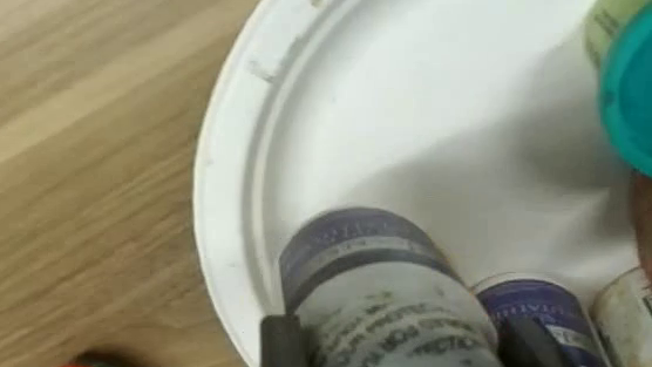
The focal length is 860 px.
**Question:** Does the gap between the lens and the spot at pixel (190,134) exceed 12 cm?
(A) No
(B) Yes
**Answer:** (B)

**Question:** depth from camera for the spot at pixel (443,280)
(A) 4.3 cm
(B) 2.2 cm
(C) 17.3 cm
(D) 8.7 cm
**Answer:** (C)

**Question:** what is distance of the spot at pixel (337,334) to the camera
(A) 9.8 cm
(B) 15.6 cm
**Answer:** (B)

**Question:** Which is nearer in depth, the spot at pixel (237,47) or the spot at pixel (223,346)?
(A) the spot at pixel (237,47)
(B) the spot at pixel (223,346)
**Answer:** (A)

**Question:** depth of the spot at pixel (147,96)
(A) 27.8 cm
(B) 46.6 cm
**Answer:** (A)

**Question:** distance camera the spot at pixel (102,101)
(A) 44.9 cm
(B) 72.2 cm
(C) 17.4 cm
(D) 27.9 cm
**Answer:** (D)

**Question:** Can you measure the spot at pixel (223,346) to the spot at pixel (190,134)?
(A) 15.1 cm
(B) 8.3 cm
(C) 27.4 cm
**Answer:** (B)

